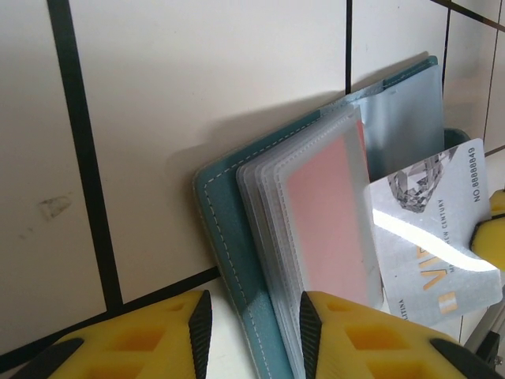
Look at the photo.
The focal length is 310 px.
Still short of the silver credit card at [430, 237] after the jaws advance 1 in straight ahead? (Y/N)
Y
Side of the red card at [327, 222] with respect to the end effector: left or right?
Right, as far as I can tell.
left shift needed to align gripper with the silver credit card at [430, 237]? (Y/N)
N
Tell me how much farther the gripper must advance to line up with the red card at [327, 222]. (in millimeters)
Approximately 18 mm.
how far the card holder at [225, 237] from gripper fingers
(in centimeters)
Estimated at 2.4 cm.
